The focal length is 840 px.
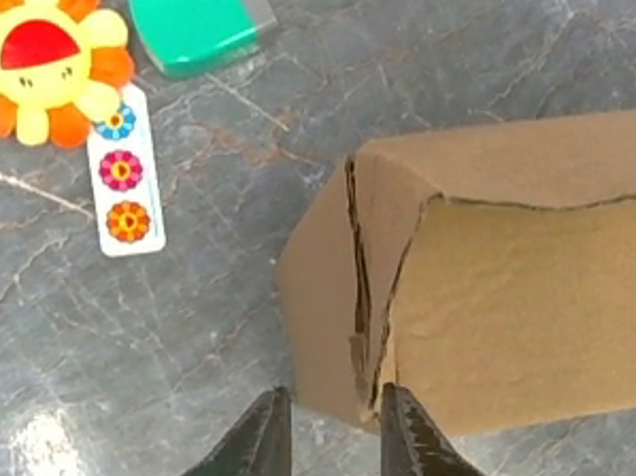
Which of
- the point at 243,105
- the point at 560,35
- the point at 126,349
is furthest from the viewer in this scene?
the point at 560,35

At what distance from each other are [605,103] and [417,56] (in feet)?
0.294

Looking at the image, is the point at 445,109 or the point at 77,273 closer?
the point at 77,273

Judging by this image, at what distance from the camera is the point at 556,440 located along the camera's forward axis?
1.167 ft

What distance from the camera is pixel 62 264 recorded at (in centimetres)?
34.2

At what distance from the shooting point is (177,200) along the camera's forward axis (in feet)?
1.154

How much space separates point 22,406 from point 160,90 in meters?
0.142

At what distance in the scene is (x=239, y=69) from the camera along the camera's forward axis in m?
0.363

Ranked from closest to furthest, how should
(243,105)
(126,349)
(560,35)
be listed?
(126,349)
(243,105)
(560,35)

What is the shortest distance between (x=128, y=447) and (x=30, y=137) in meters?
0.131

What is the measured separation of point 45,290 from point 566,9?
262 mm

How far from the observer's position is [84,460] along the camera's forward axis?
331 millimetres

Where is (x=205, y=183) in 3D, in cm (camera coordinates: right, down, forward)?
(-4.7, -2.2, 35.4)

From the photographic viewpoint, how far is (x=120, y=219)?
1.134ft

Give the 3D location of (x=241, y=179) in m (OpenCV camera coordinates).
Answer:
(-0.032, -0.024, 0.356)

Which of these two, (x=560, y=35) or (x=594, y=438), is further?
(x=560, y=35)

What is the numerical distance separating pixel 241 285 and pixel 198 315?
21mm

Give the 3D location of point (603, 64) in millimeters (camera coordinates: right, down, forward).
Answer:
(131, -79, 386)

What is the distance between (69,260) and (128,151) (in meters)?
0.051

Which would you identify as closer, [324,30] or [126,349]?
[126,349]

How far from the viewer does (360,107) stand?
368 mm

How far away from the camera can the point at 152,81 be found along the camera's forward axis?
35.8 cm

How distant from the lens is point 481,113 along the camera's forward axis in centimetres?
37.5
